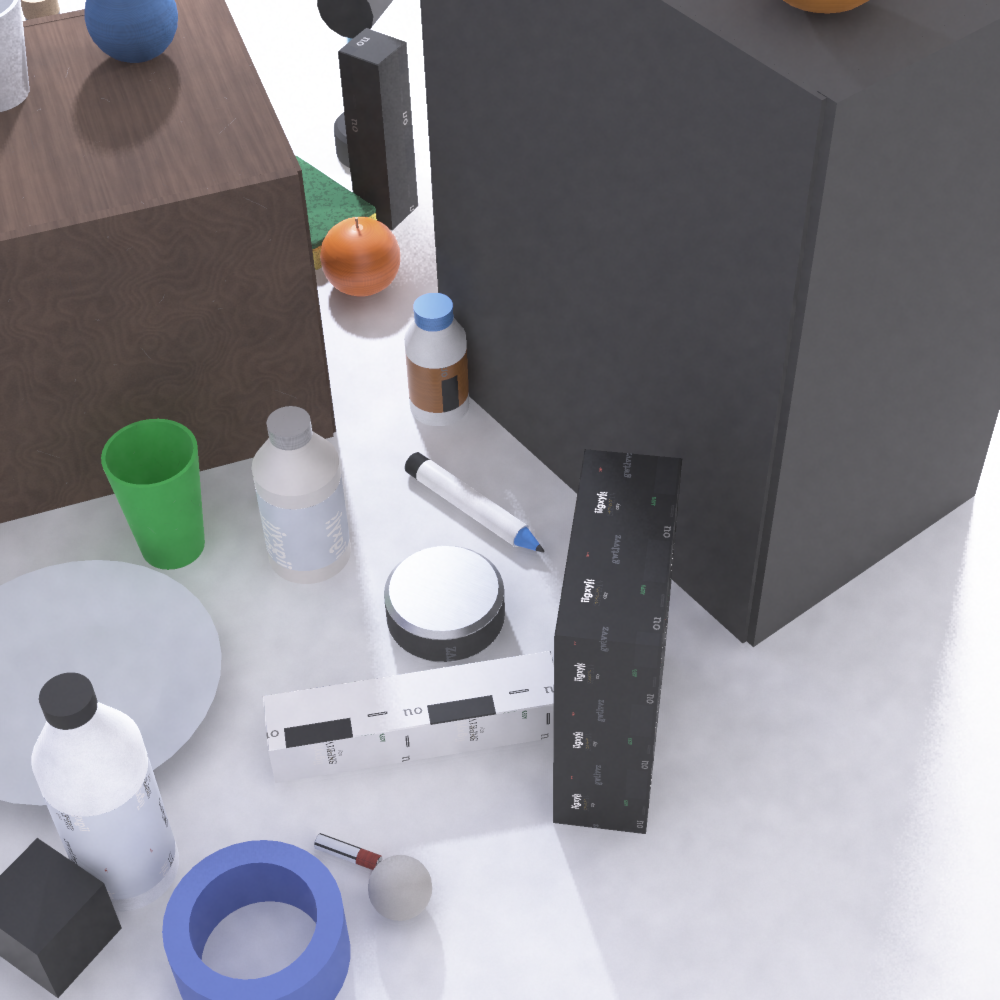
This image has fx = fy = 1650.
How far off is the surface at <847, 660> from whoever took this picture? Report lengths in inches. Round it. Spell it out.
forty-six inches
At what distance from the camera does the cup at <164, 504> appear? Report lengths in inches. Round it. Spell it out.
forty-six inches
In this image, is the plate at <107, 641> over 20 inches away from the camera? Write 1 for yes and 0 for no.
1
Estimate how far from the lens the bottle at <301, 500> is. Report lengths in inches. Round it. Spell it out.
forty-five inches
How far is the plate at <107, 641> located from the bottle at <301, 500>? Report lengths in inches. Round it. Spell it out.
seven inches
Could you tell me how far apart the box at <410, 716> and the cup at <164, 504> really are? Report lengths in inches. Round it. Spell it out.
nine inches
Estimate the distance that separates the surface at <34, 407> and the surface at <462, 301>. Report lengths in inches. Round it. Spell it out.
thirteen inches
